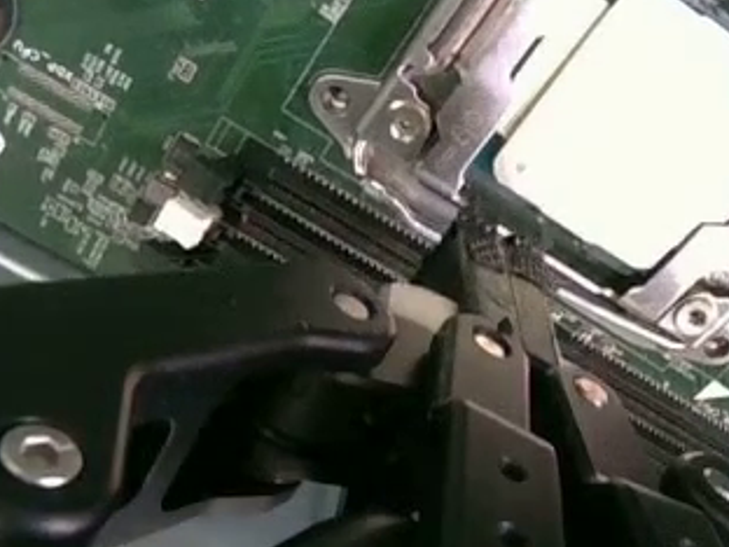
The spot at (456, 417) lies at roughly 95 mm from the camera.
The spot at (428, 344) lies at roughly 121 mm from the camera.
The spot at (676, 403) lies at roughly 198 mm from the camera.
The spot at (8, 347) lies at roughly 80 mm from the camera.
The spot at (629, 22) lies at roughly 150 mm from the camera.
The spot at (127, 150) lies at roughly 182 mm from the camera.
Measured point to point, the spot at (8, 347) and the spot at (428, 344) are 56 mm apart.
